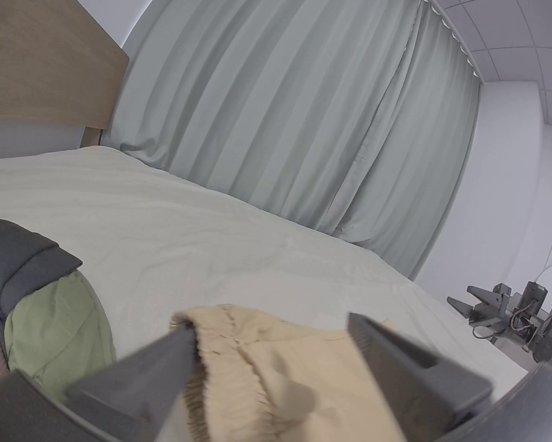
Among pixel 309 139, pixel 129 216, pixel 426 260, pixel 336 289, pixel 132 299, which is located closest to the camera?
pixel 132 299

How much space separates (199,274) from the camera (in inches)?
11.02

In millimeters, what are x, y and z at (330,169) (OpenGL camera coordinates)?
(344, 324, -1159)

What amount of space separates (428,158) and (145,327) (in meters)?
1.935

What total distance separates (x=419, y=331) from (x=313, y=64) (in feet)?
4.166

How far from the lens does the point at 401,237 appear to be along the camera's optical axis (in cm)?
151.3

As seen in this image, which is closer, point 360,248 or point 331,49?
point 331,49

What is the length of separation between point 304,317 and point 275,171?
87.7 cm

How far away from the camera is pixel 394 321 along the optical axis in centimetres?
40.5

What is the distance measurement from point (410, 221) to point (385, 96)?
1.052 m

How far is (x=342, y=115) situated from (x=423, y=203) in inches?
43.77

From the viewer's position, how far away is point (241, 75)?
82.2cm

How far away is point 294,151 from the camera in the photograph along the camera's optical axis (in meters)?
1.054

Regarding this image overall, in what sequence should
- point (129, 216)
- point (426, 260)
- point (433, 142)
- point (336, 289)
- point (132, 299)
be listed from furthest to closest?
1. point (426, 260)
2. point (433, 142)
3. point (336, 289)
4. point (129, 216)
5. point (132, 299)

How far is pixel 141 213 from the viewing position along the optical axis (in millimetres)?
356

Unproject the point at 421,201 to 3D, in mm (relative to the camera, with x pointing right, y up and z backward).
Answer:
(1286, 175, -1427)

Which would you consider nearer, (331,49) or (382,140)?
(331,49)

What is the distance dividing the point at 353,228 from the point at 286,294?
43.79 inches

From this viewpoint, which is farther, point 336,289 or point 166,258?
point 336,289

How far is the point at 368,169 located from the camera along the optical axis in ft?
3.891

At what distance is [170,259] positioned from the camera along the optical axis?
0.278 metres

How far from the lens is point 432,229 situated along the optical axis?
1.562m

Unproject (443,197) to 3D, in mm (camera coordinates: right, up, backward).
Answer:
(1643, 230, -1479)
